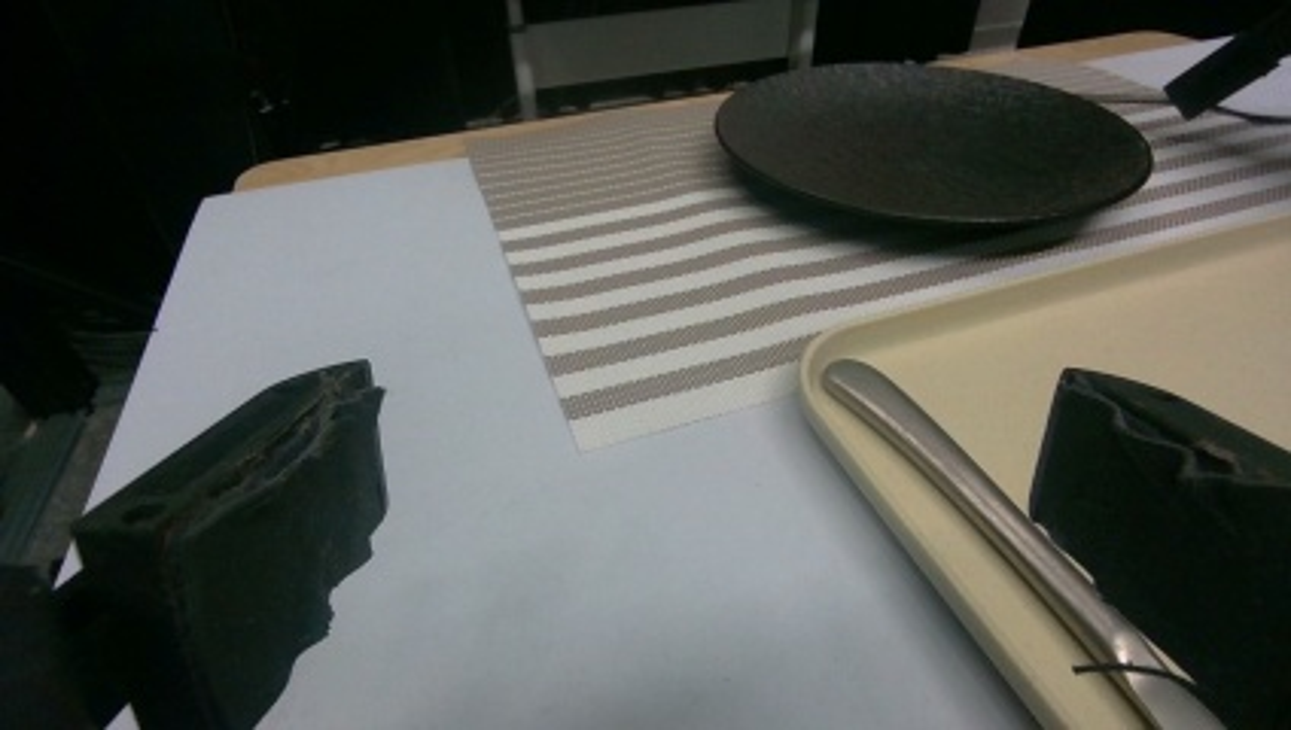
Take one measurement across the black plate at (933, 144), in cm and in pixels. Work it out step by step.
Real span: about 20.0 cm
Opposite edges: (717, 123), (1150, 167)
Span in the image = sqrt((1150 - 717)^2 + (167 - 123)^2) = 435 px
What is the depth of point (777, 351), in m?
0.239
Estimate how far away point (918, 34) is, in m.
2.422
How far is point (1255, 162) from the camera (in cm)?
34.8
